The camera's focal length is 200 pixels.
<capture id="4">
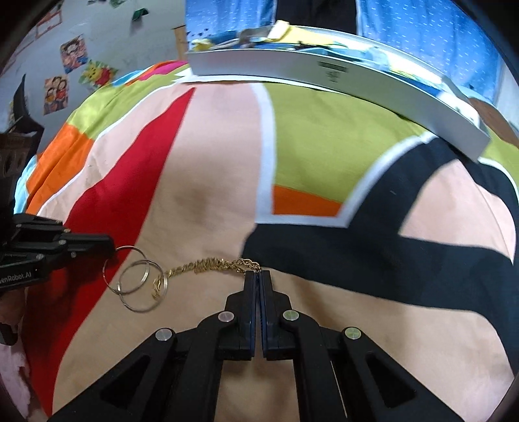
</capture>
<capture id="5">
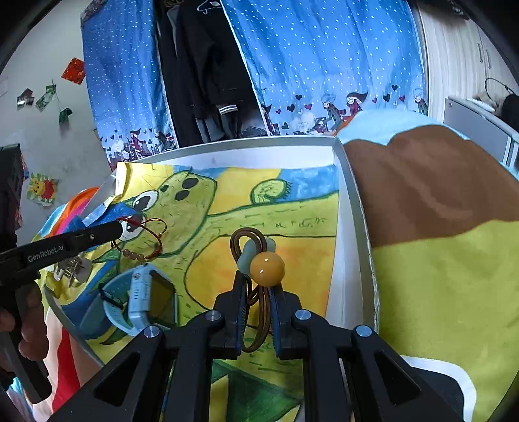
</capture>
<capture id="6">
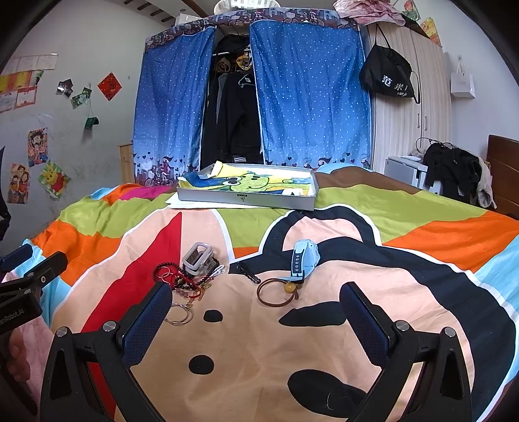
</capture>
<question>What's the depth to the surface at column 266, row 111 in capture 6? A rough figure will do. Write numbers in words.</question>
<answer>One thousand thirteen millimetres</answer>
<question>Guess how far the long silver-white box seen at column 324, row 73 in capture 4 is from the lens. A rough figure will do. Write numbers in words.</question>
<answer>One hundred twenty-eight millimetres</answer>
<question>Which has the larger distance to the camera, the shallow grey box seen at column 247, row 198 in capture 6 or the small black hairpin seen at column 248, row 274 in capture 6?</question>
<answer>The shallow grey box</answer>
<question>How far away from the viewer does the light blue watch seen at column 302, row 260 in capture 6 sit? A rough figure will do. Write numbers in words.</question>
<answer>Three hundred nineteen millimetres</answer>
